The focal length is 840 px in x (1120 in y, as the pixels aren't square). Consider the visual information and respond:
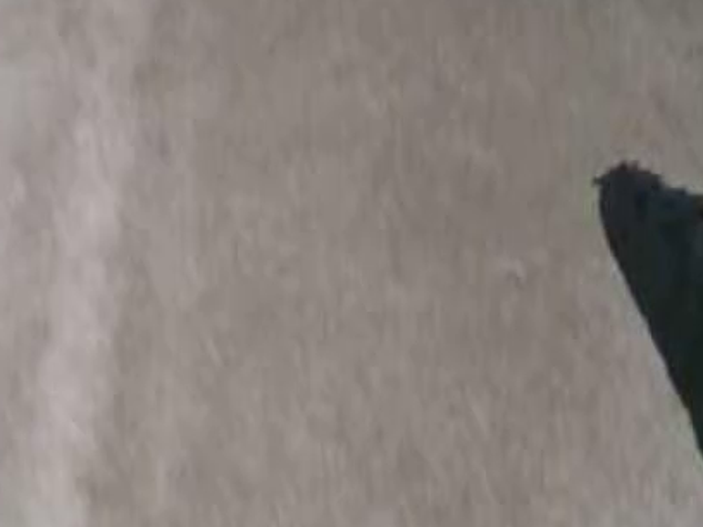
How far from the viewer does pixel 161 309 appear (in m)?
0.351

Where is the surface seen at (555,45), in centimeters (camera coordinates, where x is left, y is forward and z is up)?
(-9.8, 43.4, 8.1)

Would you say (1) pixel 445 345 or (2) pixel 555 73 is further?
(2) pixel 555 73

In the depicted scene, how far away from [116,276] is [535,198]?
0.616 ft

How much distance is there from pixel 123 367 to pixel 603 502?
0.189 m

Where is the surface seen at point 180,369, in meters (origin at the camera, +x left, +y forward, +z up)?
(0.071, 0.341, -0.033)

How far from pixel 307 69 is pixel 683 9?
0.627 feet

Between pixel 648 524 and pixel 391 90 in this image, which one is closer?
pixel 648 524

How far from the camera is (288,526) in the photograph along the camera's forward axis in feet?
1.053

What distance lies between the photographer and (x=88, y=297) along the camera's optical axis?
0.349 metres

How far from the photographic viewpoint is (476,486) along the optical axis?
1.105 feet

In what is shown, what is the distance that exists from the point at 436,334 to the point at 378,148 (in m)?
0.075

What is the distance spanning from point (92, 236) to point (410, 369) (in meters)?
0.143

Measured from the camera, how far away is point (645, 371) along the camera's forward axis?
0.365 meters

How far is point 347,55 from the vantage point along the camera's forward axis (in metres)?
0.418

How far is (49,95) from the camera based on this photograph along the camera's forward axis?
1.280 ft

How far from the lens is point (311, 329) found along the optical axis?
355 millimetres

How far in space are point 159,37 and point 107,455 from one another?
0.554ft

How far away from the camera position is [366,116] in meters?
0.404

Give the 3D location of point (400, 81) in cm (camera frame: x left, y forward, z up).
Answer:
(-2.2, 41.4, 6.6)
